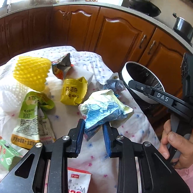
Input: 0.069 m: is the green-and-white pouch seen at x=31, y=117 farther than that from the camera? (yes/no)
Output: yes
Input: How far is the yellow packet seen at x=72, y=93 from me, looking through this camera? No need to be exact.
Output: 0.16 m
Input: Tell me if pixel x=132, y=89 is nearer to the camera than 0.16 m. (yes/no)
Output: no
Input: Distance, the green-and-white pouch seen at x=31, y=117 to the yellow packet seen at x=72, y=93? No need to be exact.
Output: 0.09 m
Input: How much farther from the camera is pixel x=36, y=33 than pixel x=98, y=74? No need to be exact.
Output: 0.60 m
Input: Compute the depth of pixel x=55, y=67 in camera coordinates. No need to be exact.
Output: 0.17 m
